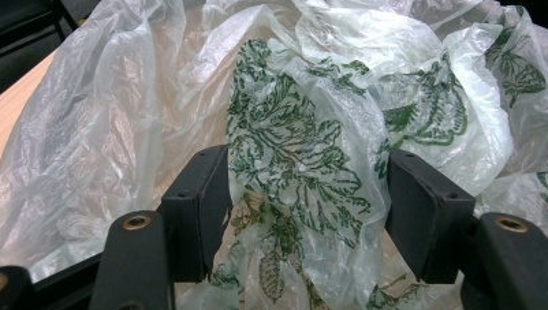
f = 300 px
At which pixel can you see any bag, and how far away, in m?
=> (295, 155), 0.096 meters
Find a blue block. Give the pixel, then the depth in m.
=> I can't see the blue block here.
